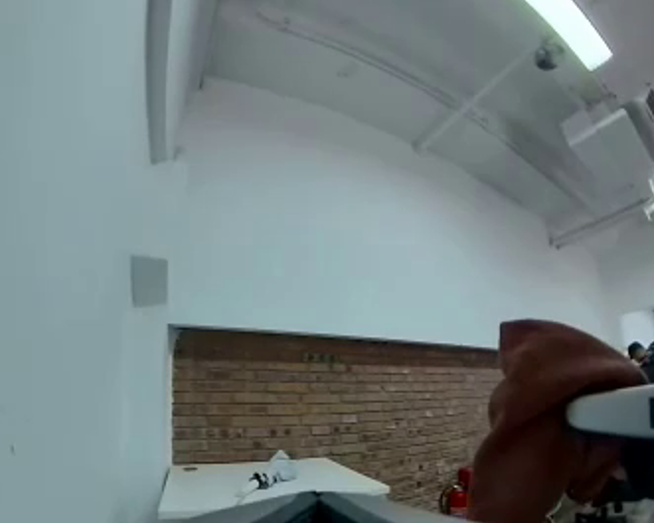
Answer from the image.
checking depth order, the cloth at (538, 425) or point (587, 287) nearer the camera?
The cloth at (538, 425), I think.
Quick one: depth of point (404, 441)?
It's 1693 mm away.
Estimate the real-world distance between point (119, 478) and the cloth at (538, 425).
1384 mm
Distance of point (293, 389) from the lens?
Estimated at 1554 mm.
